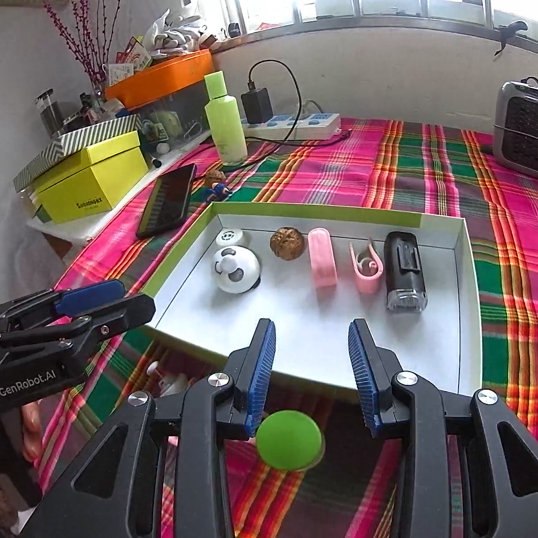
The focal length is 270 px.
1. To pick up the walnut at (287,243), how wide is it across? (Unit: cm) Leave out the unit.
2.9
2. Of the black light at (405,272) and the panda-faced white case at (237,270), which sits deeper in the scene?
panda-faced white case
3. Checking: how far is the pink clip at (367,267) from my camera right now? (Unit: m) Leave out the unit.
0.205
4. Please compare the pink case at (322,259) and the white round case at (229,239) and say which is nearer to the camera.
pink case
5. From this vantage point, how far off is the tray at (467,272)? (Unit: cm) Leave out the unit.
17.2
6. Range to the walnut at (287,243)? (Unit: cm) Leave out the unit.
22.4
